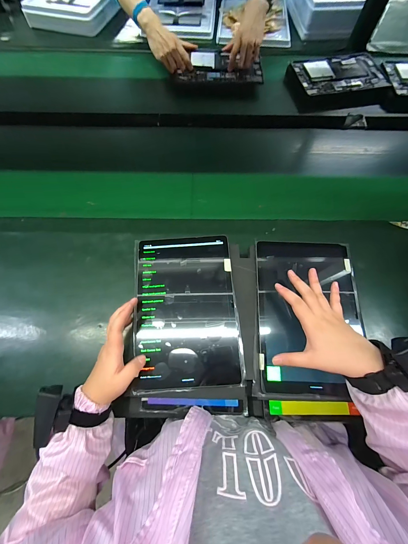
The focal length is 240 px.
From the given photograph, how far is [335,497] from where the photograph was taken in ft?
0.711

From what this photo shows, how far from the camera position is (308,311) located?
0.358 m

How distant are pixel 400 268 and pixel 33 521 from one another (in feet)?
2.436

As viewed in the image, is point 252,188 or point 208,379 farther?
point 252,188

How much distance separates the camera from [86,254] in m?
0.503

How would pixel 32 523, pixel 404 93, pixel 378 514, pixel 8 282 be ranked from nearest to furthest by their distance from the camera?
pixel 378 514 < pixel 32 523 < pixel 8 282 < pixel 404 93

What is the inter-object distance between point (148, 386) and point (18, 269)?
14.89 inches

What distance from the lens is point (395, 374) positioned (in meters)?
0.285

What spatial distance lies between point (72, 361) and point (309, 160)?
75.9 centimetres

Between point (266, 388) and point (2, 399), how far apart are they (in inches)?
18.30

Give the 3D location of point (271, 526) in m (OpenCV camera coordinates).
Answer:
(0.058, 0.219, 0.209)

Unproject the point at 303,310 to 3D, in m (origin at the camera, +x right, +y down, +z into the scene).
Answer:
(0.149, 0.057, 0.359)

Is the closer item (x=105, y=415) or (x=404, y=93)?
(x=105, y=415)

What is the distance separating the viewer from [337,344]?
1.083ft

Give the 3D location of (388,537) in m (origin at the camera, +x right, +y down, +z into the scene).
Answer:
(0.152, 0.218, 0.200)

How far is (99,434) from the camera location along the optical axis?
346 millimetres

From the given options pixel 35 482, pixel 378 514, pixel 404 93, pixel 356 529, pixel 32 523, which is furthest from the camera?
pixel 404 93

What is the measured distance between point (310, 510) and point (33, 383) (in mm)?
457

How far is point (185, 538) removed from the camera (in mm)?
184

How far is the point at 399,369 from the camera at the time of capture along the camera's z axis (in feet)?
0.923

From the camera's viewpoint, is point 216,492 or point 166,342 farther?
point 166,342

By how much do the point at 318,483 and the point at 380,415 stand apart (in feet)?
0.496

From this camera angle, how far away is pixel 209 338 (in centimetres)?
39.0
